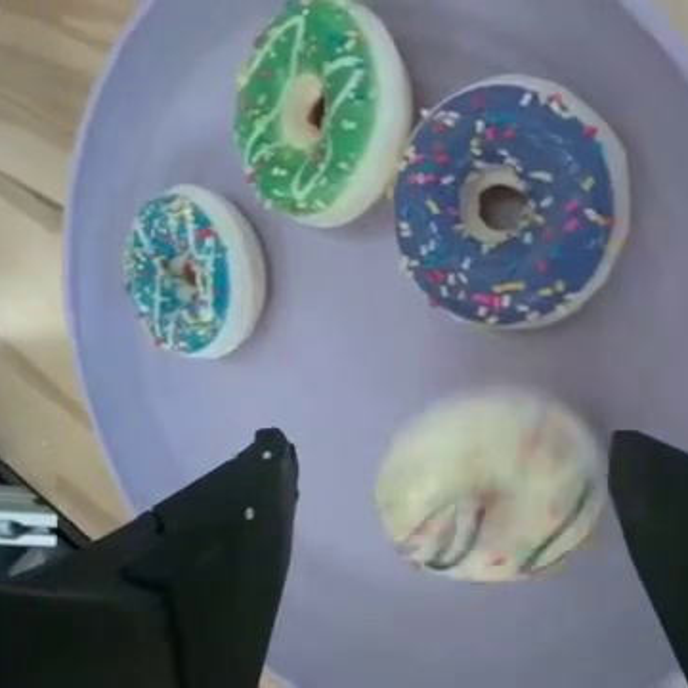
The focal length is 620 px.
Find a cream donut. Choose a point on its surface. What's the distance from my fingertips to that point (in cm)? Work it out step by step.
Where the fingertips would meet: pixel (455, 454), depth ~ 10.9 cm
Cream donut: pixel (490, 484), depth ~ 13.0 cm
Ahead = object depth - fingertip depth = 13.0 - 10.9 = 2.1 cm
Right of the fingertips ~ 0.9 cm
Down from the fingertips ~ 1.0 cm
Distance = sqrt(ahead**2 + right**2 + down**2) = sqrt(2.1**2 + 0.9**2 + 1.0**2) = 2.5 cm
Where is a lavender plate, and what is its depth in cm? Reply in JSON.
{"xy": [681, 383], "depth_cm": 11.7}
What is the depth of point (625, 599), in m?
0.130
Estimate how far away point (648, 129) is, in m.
0.105
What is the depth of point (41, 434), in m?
0.277
